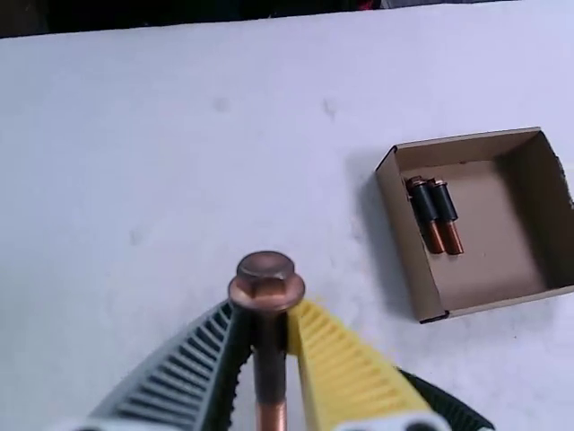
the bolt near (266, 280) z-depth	108 mm.
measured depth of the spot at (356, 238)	376 mm.
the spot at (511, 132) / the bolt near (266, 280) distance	358 mm.
